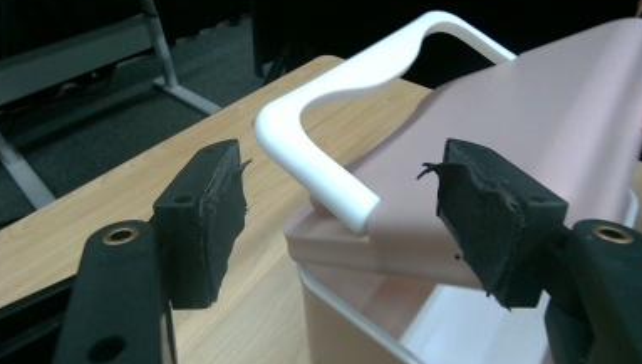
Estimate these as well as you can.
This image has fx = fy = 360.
Prompt: How much distance separates the camera from the point at (409, 327)?
(a) 382 mm
(b) 211 mm
Response: b

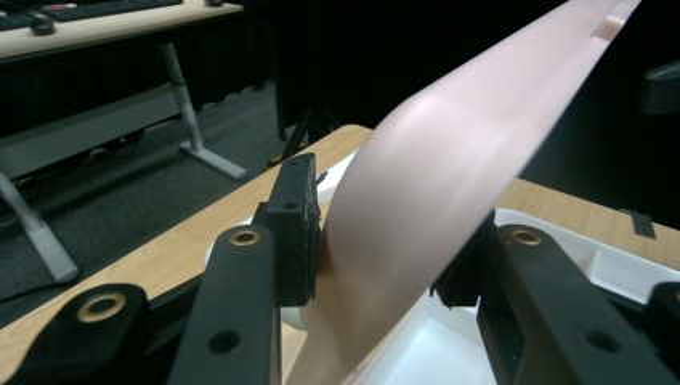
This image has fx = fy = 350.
Prompt: How much distance separates the camera from the point at (384, 247)?
(a) 36 mm
(b) 18 mm
(c) 74 mm
Response: c

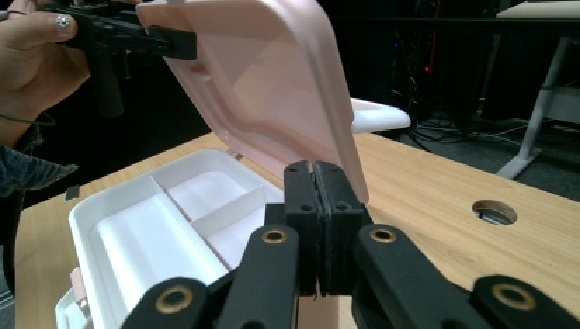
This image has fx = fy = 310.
Prompt: How much distance separates the camera from the open box at (94, 207)?
(a) 289 mm
(b) 134 mm
(c) 63 mm
(d) 622 mm
Response: a

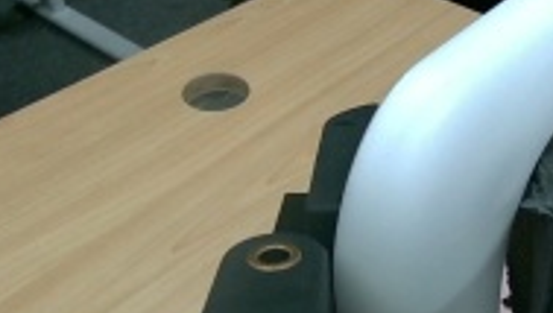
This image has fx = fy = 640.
Prompt: How much distance separates the camera from the handle at (539, 71)?
(a) 148 mm
(b) 86 mm
Response: b

